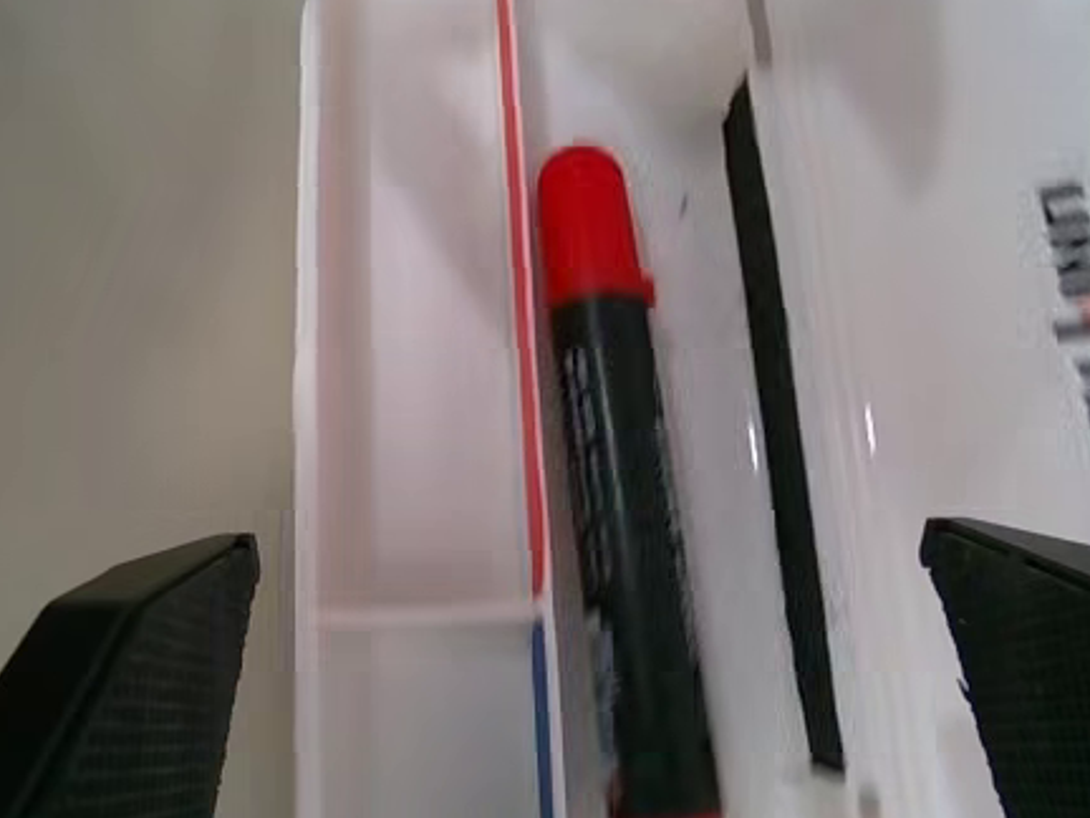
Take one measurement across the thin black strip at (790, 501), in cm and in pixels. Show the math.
Real span ≈ 12.7 cm
Edge pixels: (737, 95), (826, 768)
Span in the image = sqrt((826 - 737)^2 + (768 - 95)^2) = 679 px
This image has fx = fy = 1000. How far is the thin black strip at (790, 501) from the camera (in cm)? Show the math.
Distance from the camera = focal length * real span / span in the image = 1000 * 12.7 / 679 = 18.7 cm
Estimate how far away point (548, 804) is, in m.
0.161
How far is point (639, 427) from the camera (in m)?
0.170
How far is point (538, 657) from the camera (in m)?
0.167
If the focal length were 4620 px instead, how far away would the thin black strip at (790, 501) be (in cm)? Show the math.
Distance from the camera = focal length * real span / span in the image = 4620 * 12.7 / 679 = 86.4 cm
